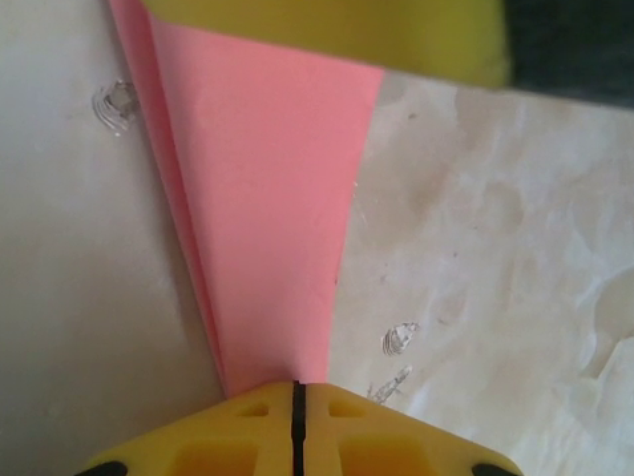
Q1. In this picture, how far from the camera is the spot at (485, 100)?
A1. 12.2 cm

Q2. I need to know: is the spot at (327, 31) nearer the camera than the spot at (200, 87) is?
A2. yes

Q3. what is distance of the spot at (45, 20) to the camera
A3. 6.6 cm

Q4. how far away is the spot at (327, 31) from the spot at (596, 113)
A4. 14.4 cm

Q5. How far away from the viewer does the spot at (287, 157) sit?
A5. 8.7 cm

